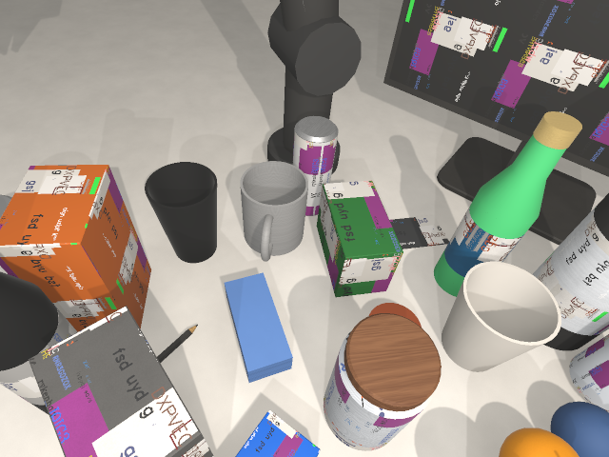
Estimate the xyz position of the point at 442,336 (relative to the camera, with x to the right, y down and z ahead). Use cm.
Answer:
(15.5, 12.2, 42.1)

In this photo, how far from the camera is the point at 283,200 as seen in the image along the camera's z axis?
51.4cm

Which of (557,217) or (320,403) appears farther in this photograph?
(557,217)

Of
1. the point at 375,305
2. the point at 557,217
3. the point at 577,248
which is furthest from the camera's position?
the point at 557,217

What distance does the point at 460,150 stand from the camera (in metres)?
0.65

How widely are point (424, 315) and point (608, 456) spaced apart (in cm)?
19.2

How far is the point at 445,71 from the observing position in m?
0.57

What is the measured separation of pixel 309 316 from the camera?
0.43 meters

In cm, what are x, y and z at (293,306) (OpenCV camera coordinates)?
(-1.3, 9.1, 43.7)

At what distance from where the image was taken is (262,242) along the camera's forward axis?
41.2 centimetres

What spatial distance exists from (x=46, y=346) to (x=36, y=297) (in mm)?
38

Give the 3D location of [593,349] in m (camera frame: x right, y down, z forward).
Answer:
(0.293, 0.123, 0.378)

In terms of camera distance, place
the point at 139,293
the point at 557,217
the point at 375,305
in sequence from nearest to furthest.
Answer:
1. the point at 139,293
2. the point at 375,305
3. the point at 557,217

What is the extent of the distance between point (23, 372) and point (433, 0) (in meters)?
0.63

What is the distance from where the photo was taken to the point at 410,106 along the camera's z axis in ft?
2.48

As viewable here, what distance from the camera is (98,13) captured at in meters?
0.94

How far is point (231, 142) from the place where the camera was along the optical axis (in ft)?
2.08

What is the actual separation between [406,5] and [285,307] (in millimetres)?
471

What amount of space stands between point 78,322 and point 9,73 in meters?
0.65

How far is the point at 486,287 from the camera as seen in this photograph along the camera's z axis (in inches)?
15.64

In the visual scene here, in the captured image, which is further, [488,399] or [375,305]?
[375,305]

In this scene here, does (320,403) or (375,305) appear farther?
(375,305)

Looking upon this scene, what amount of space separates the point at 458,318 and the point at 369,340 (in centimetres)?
13.7
